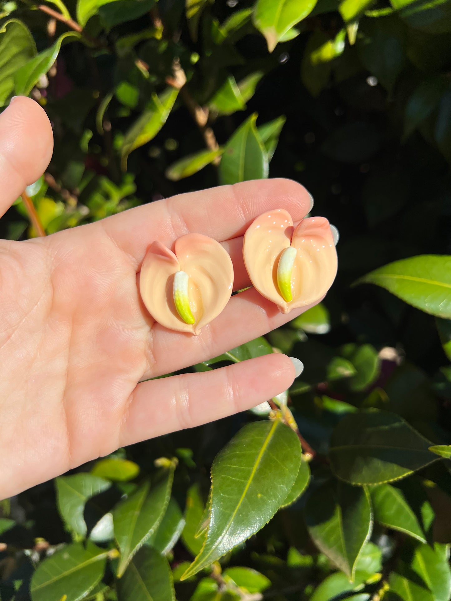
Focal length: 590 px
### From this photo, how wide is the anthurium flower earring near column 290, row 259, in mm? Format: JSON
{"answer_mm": 31}

